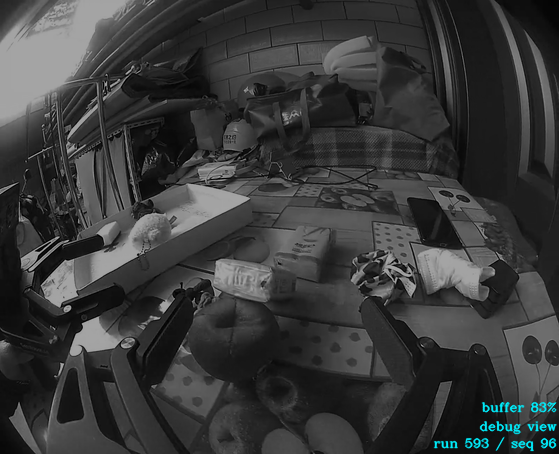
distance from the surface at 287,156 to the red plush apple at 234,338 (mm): 741
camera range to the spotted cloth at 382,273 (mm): 182
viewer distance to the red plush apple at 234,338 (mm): 121
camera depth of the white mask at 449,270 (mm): 159
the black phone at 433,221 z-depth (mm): 294
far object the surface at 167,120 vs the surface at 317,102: surface at 167,120
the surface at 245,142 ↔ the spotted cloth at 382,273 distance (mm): 879
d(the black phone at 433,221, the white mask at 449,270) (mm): 176
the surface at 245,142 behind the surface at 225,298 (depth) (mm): 736
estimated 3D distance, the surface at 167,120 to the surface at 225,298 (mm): 1377
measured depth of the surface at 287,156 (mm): 763
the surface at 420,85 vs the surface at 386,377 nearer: surface at 386,377
